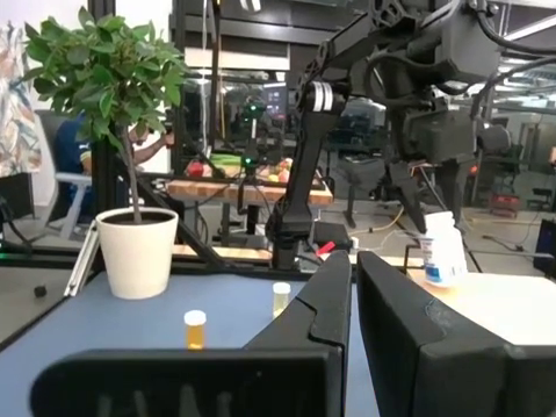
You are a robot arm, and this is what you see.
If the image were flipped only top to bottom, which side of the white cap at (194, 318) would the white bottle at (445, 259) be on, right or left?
right
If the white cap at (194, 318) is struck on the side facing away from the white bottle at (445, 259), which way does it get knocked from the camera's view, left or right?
right
